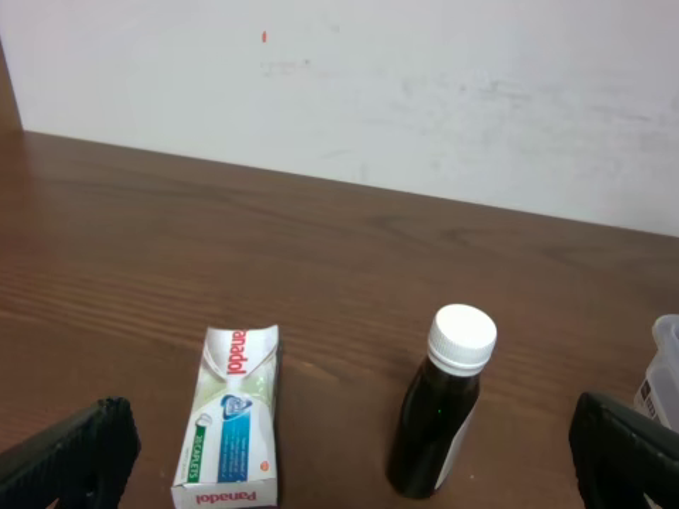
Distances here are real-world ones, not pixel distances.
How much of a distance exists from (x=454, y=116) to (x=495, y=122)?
0.166 ft

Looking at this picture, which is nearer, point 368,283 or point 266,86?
point 368,283

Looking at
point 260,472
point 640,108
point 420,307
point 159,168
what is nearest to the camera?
point 260,472

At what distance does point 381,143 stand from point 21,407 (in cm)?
47.6

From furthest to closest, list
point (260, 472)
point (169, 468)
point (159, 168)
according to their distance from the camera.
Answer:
point (159, 168), point (169, 468), point (260, 472)

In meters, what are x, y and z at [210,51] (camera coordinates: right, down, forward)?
(-0.167, -0.263, 0.594)

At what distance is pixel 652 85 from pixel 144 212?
592mm

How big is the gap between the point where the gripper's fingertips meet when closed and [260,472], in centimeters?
15.8

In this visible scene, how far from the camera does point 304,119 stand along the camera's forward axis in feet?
2.007

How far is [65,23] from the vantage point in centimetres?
61.3

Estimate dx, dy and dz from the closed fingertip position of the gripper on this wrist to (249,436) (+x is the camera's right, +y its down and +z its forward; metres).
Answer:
(-0.048, 0.063, 0.149)

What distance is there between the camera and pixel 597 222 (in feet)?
1.973

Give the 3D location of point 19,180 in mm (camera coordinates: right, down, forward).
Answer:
(-386, -89, 552)

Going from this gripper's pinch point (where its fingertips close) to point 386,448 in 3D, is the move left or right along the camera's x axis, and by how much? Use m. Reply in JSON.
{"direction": "right", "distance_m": 0.030}

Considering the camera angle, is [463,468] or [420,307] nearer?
[463,468]

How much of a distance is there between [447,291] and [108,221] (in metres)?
0.361

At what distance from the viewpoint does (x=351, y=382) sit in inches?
12.93

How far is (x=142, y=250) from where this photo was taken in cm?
44.8

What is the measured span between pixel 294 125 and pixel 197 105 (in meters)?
0.139

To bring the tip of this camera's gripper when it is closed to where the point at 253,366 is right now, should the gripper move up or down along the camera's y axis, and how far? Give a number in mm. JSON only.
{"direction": "down", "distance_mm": 36}

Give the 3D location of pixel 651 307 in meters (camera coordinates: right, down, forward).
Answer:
(0.312, 0.053, 0.452)

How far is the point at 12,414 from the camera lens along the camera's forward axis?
279 mm

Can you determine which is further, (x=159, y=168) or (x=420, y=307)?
(x=159, y=168)

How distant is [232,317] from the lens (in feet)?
1.235

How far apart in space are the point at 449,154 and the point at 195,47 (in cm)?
35.7

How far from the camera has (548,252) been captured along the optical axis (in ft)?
1.739

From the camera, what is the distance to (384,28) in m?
0.542
